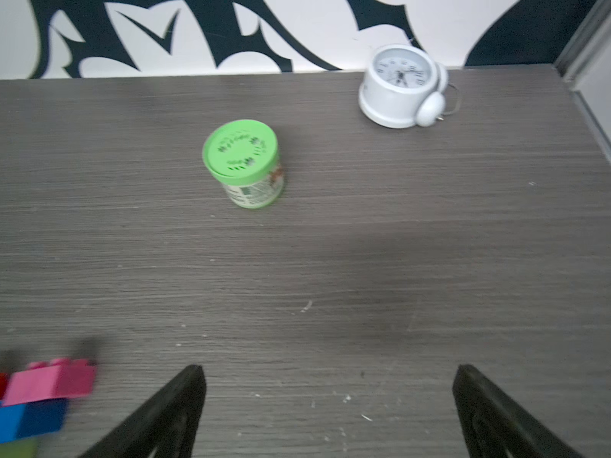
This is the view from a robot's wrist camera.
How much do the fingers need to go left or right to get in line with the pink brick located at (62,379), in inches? For the pink brick located at (62,379): 7.8 inches left.
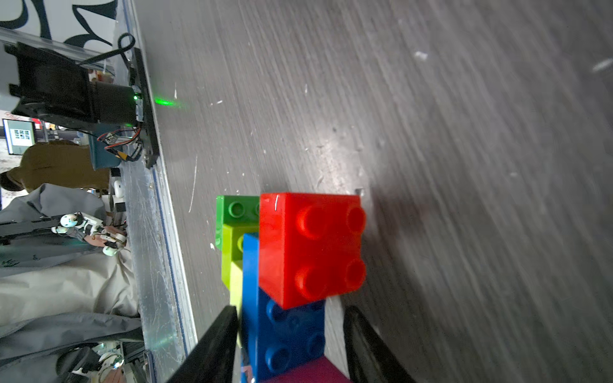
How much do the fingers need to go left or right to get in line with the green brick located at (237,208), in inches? For the green brick located at (237,208): 1.4 inches left.
